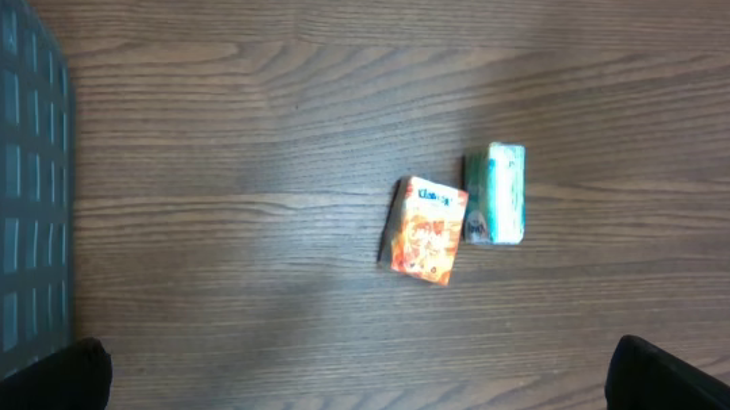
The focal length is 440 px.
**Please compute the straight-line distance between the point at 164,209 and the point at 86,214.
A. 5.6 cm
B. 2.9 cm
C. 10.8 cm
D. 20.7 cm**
A

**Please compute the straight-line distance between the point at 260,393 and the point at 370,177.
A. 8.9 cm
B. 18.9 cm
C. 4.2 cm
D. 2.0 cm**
B

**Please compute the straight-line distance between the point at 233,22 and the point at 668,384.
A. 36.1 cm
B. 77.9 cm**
A

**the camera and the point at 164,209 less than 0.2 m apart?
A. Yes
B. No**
B

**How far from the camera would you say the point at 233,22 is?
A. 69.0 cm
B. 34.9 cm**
B

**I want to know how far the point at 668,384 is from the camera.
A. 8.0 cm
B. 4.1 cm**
A

